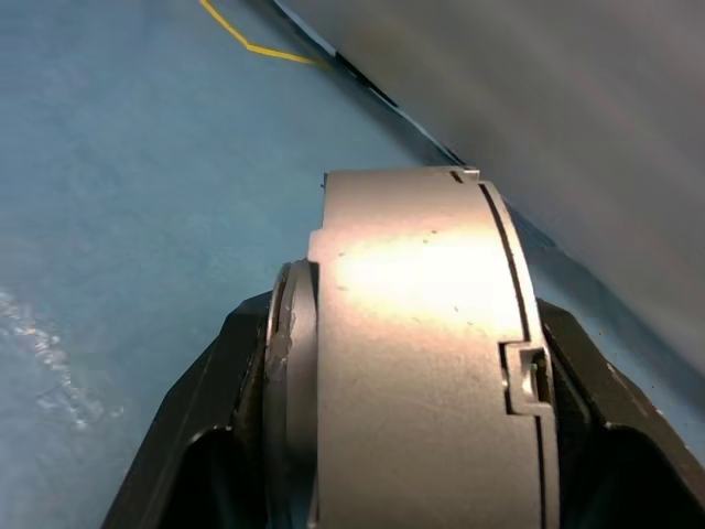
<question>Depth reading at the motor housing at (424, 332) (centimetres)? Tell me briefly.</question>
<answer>Looks like 6.3cm.</answer>
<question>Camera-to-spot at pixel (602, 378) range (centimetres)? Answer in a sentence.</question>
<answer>I'd say 6.5cm.</answer>
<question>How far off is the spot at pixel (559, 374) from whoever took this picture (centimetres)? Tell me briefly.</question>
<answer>About 6.7cm from the camera.</answer>
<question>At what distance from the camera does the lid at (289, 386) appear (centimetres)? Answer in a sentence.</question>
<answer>The lid at (289, 386) sits about 6.6cm away.</answer>
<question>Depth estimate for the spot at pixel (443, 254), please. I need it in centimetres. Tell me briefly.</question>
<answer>6.9cm from the camera.</answer>
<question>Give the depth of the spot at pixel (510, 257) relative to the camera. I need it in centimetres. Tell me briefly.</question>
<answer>7.1cm.</answer>
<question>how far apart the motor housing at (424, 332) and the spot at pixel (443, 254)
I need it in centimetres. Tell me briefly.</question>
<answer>Estimated: 1.4cm.</answer>
